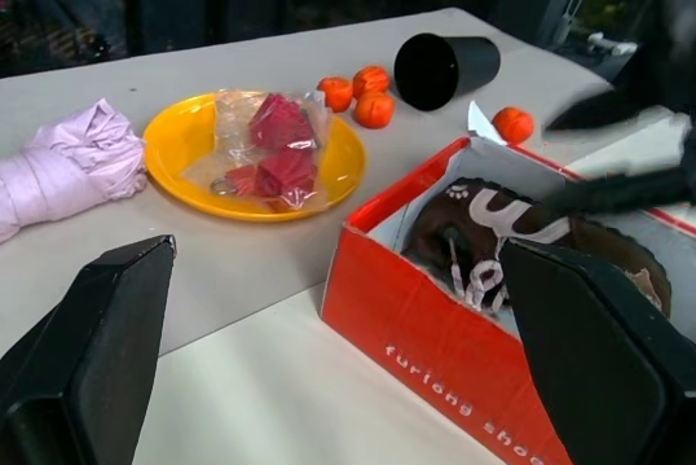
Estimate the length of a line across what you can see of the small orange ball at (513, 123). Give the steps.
Actual span: about 4.0 cm
Edges: (501, 111), (527, 137)
Span in the image = sqrt((527 - 501)^2 + (137 - 111)^2) = 37 px
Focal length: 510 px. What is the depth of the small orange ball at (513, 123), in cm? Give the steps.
Distance = focal length * actual span / span in the image = 510 * 4.0 / 37 = 55.1 cm
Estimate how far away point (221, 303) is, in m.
0.34
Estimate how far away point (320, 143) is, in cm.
45.1
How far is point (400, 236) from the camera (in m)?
0.36
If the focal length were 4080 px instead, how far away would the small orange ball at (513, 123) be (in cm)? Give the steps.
Distance = focal length * actual span / span in the image = 4080 * 4.0 / 37 = 441.1 cm
